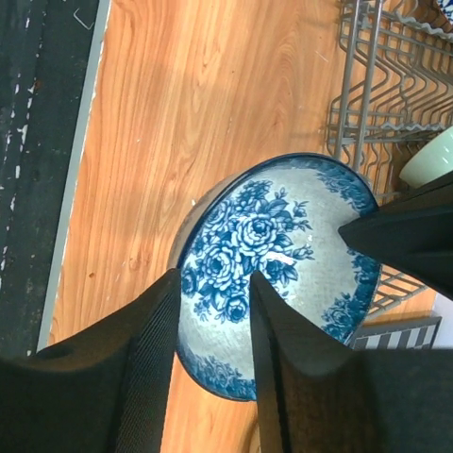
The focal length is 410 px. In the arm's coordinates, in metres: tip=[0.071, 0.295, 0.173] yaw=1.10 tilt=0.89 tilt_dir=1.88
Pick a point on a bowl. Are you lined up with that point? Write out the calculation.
Bowl: at (278, 236)
Where the gripper would land if lowered straight down: (59, 201)
Gap right in the image ≈ 0.077 m
Gap up in the image ≈ -0.009 m
Image right, in the arm's axes = (cos(yaw), sin(yaw)) = (cos(1.10), sin(1.10)) = (0.454, 0.891)
Image up, in the arm's axes = (-sin(yaw), cos(yaw)) = (-0.891, 0.454)
Move = gap right * image right + gap up * image up = 0.077 * (0.454, 0.891) + (-0.009) * (-0.891, 0.454) = (0.043, 0.065) m
Goal = tip + move = (0.071, 0.295) + (0.043, 0.065) = (0.114, 0.360) m
Length of the move = sqrt(0.043^2 + 0.065^2) = 0.078 m
Lined up (within 0.02 m)? 0.078 >= 0.02, so no
